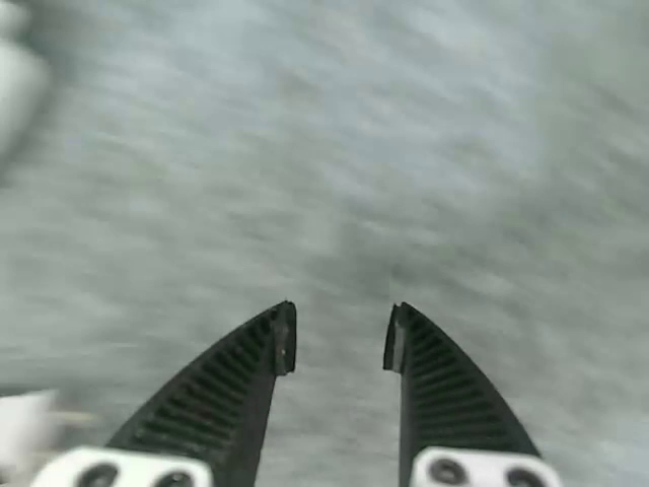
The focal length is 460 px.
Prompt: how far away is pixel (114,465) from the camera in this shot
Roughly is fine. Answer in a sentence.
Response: Pixel (114,465) is at a depth of 73 millimetres.

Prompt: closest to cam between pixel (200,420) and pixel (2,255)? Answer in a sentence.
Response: The nearer to the camera, of pixel (200,420) and pixel (2,255), is pixel (200,420).

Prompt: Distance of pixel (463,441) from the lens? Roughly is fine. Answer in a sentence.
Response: The distance between the lens and pixel (463,441) is 82 millimetres.

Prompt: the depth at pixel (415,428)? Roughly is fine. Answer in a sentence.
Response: Looking through the camera, pixel (415,428) is about 87 millimetres away.

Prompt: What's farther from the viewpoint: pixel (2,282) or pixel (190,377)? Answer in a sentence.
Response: As for pixel (2,282) and pixel (190,377), the farther away is pixel (2,282).

